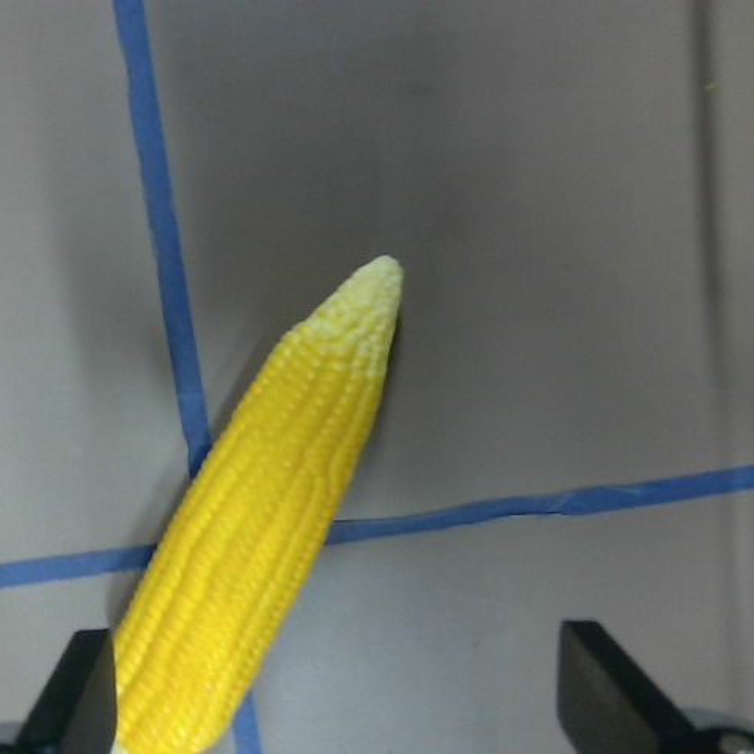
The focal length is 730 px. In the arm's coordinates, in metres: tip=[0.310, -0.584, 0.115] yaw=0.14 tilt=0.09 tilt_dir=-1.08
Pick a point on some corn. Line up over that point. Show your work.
Corn: at (253, 534)
Going straight down, the gripper lands at: (303, 500)
Offset right in the picture ~ -0.017 m
Offset up in the picture ~ -0.011 m
Picture right, in the arm's axes = (cos(yaw), sin(yaw)) = (cos(0.14), sin(0.14)) = (0.990, 0.140)
Picture up, in the arm's axes = (-sin(yaw), cos(yaw)) = (-0.140, 0.990)
Move = offset right * picture right + offset up * picture up = -0.017 * (0.990, 0.140) + (-0.011) * (-0.140, 0.990) = (-0.015, -0.013) m
New position = tip + move = (0.310, -0.584) + (-0.015, -0.013) = (0.295, -0.597) m
Length of the move = sqrt((-0.015)**2 + (-0.013)**2) = 0.01985 m
Already lined up (within 0.02 m)? 0.01985 < 0.02, so yes
